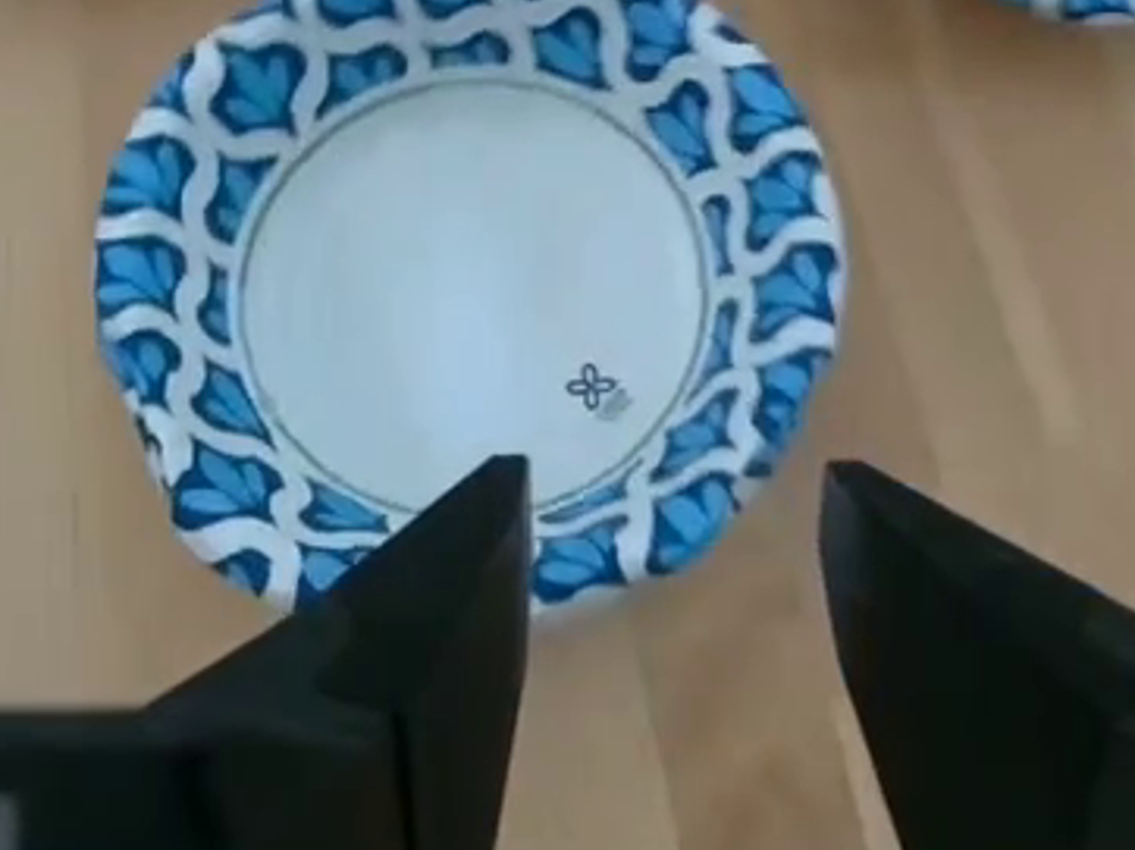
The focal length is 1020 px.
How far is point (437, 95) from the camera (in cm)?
28.2
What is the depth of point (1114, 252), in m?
0.293
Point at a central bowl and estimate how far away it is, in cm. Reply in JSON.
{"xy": [475, 258], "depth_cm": 27.7}
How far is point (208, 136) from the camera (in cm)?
25.9
